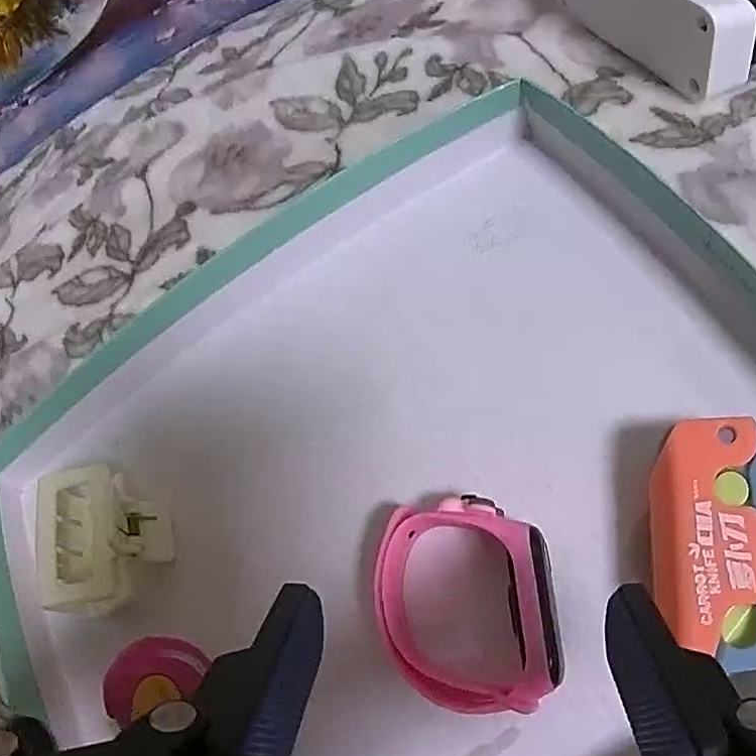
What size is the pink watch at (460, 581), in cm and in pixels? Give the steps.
True size ≈ 6.1 cm
Opposite edges: (449, 497), (479, 712)
Size in pixels = √((479 − 449)² + (712 − 497)²) = 217 px
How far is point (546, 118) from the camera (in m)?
0.22
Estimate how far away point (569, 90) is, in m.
0.25
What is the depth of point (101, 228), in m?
0.29
